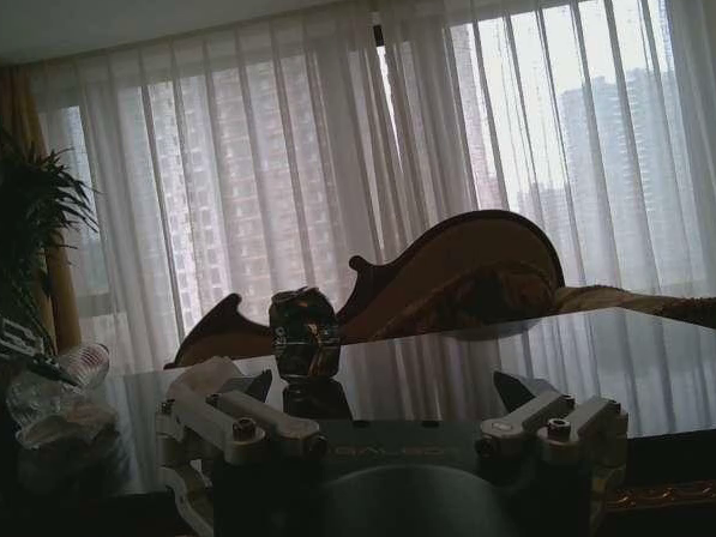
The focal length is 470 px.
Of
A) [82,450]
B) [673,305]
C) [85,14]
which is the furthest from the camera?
[85,14]

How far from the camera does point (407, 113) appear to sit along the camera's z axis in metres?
2.553

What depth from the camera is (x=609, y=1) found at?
245.6 centimetres

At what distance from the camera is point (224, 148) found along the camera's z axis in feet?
8.567

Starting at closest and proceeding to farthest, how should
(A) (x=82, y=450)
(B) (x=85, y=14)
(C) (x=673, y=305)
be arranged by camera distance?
(A) (x=82, y=450), (C) (x=673, y=305), (B) (x=85, y=14)

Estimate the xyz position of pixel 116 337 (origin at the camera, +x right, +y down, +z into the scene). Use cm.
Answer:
(-137.5, 39.4, 267.5)

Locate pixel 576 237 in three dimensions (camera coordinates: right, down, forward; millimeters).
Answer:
(1153, -162, 2462)

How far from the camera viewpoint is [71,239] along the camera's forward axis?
268.7 cm

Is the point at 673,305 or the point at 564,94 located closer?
the point at 673,305

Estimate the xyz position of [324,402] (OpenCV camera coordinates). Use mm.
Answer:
(-30, 122, 426)

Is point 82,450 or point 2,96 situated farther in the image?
point 2,96

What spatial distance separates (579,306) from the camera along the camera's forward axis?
4.663 feet

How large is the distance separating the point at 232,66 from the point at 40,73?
3.709ft

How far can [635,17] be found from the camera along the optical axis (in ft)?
8.019

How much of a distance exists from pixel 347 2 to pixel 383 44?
30.1cm

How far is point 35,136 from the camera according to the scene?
8.570 feet

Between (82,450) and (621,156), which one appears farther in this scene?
(621,156)

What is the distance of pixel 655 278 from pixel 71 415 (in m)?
2.696

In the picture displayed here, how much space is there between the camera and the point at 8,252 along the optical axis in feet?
6.339

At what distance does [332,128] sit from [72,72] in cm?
155.5

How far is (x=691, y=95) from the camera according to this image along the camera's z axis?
2.423 m

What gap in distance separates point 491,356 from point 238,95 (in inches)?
97.66

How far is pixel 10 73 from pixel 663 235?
141.91 inches
